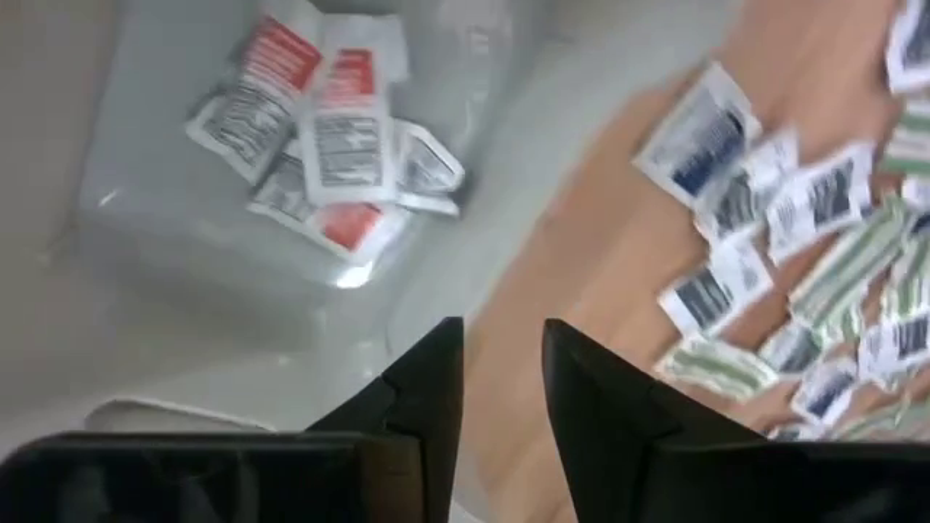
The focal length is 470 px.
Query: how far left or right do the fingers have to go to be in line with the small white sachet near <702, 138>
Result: Right: 3.6 inches
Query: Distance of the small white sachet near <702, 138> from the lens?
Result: 8.0 inches
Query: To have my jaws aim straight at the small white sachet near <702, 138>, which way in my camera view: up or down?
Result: Up
